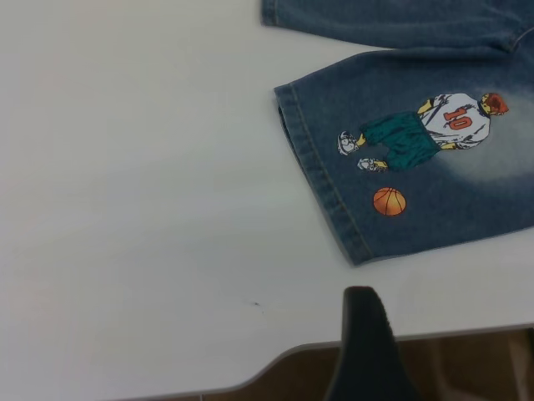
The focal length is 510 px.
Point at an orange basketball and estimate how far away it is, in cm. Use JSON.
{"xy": [388, 200], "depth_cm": 40.0}
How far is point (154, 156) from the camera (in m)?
0.443
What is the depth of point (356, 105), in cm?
45.1
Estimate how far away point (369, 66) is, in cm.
47.0
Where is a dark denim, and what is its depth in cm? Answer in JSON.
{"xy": [460, 75], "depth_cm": 46.1}
